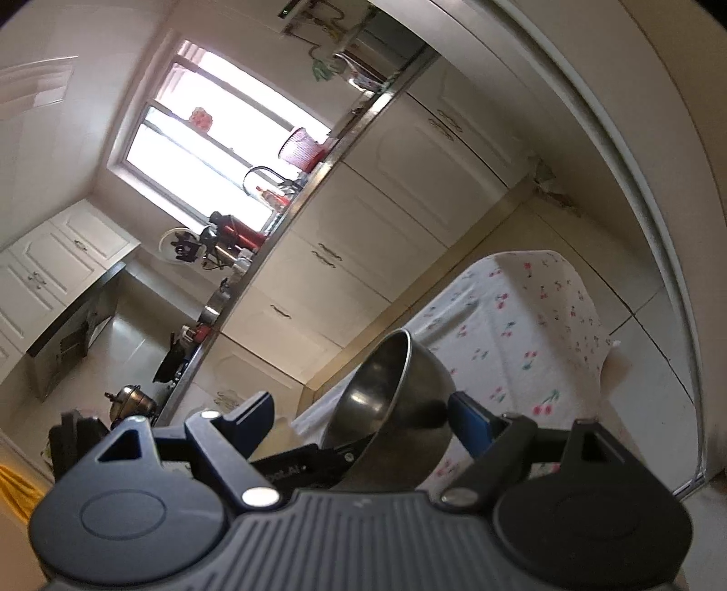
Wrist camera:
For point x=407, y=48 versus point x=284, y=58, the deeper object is point x=284, y=58.
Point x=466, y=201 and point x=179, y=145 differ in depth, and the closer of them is point x=466, y=201.
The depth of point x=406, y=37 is 1.00 metres.
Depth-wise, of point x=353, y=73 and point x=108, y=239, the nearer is point x=353, y=73.
